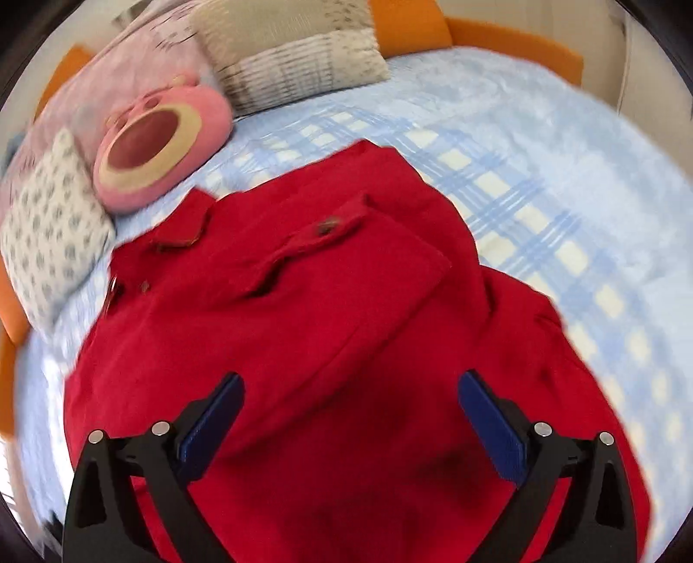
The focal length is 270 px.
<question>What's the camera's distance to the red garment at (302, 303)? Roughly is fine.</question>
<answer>around 16 cm</answer>
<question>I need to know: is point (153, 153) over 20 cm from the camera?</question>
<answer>yes</answer>
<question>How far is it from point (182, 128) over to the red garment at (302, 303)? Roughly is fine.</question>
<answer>around 46 cm</answer>
